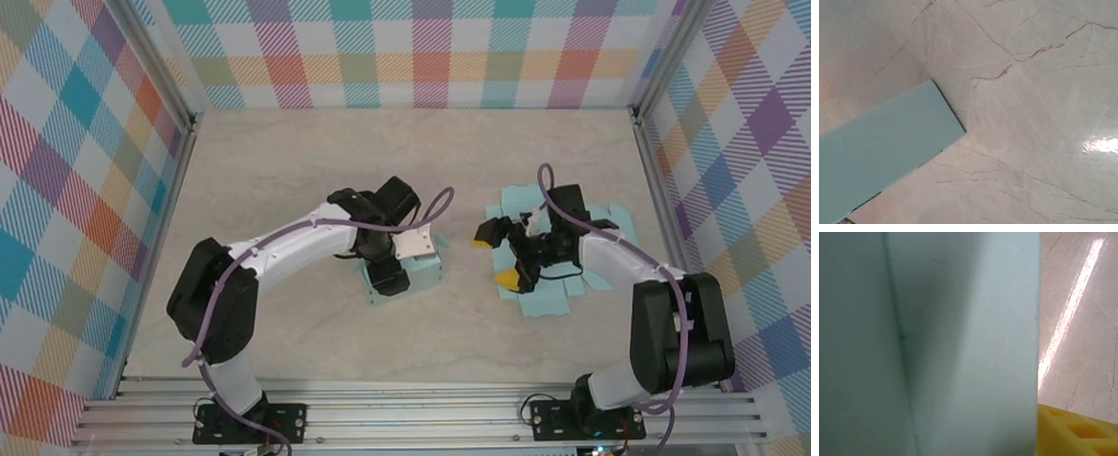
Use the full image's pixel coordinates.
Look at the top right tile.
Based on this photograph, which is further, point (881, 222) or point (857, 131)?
point (881, 222)

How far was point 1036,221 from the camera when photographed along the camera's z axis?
0.192 m

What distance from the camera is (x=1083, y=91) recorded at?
13.6 centimetres

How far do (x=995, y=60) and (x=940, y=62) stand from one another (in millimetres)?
42

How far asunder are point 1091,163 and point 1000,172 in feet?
0.200

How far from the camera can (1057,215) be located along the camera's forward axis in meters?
0.178

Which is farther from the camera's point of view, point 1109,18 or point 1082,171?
point 1082,171

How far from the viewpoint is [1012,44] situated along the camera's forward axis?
0.490 ft

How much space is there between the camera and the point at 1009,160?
186mm

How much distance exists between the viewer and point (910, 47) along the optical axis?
204mm

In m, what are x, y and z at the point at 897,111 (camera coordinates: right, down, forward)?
(-0.039, 0.000, 0.177)

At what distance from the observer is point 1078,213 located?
0.166 metres

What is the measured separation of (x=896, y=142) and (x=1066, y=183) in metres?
0.088

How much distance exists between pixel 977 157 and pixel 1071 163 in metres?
0.065

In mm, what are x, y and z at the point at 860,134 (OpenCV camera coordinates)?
(-55, 12, 160)

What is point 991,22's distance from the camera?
15.2cm

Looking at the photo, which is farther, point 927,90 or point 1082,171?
point 927,90
